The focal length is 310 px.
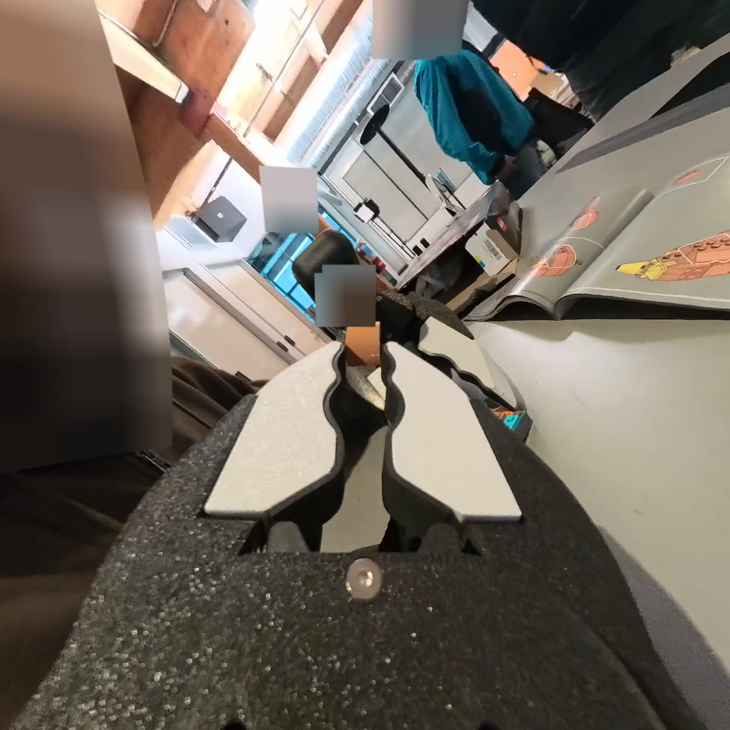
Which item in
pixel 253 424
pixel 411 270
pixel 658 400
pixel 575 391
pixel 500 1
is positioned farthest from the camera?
pixel 500 1

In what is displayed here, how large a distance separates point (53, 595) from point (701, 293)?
1.317 feet

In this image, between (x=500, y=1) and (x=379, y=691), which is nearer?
(x=379, y=691)

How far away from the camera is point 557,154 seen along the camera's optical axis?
2056 millimetres

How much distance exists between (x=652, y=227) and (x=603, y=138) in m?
0.487

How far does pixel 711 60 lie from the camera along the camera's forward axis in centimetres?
39.5

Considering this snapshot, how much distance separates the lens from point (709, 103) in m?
0.319

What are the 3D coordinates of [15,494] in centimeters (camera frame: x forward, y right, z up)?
(20.7, -23.6, -8.8)

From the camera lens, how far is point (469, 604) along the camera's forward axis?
47 mm

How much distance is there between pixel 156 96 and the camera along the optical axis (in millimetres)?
2635

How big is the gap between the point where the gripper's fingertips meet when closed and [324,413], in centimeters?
6.1

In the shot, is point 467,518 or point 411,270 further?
point 411,270

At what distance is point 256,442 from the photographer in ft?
0.258

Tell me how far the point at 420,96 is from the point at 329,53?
384.8cm

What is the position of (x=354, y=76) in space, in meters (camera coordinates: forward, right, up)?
(3.976, -0.141, 3.743)

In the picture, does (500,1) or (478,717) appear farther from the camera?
(500,1)

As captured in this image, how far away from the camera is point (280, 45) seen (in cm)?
343.2

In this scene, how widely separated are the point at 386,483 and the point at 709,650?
10.8 centimetres

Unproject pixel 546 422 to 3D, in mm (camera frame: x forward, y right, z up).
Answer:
(192, 114, -36)

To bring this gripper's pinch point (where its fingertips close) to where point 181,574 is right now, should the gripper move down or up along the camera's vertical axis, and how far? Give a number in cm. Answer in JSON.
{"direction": "down", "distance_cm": 4.5}

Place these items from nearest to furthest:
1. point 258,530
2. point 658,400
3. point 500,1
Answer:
point 258,530, point 658,400, point 500,1

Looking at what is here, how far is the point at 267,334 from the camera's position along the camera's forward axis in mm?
3499

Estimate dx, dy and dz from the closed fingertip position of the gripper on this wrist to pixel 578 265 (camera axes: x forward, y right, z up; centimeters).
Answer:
(11.0, 17.7, 7.5)

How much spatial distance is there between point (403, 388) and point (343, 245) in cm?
13.8

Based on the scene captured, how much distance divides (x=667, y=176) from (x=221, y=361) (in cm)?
307.6

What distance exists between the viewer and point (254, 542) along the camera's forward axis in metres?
0.061

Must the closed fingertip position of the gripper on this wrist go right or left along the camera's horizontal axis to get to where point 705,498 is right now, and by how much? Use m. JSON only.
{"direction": "right", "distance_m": 0.124}
